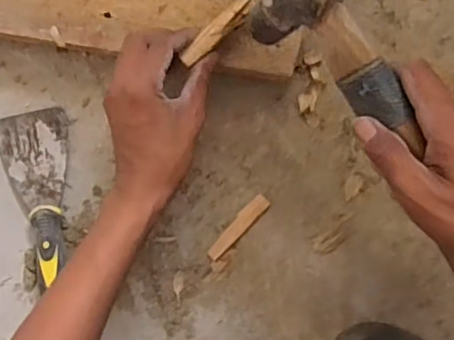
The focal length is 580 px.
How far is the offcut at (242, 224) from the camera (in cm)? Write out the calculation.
Opposite edges: (266, 197), (208, 258)
Real size ≈ 7.7 cm
Size in the image = √((266 − 208)² + (258 − 197)²) = 84 px
Distance from the camera = focal length × real size ÷ size in the image = 580 × 7.7 ÷ 84 = 53.2 cm
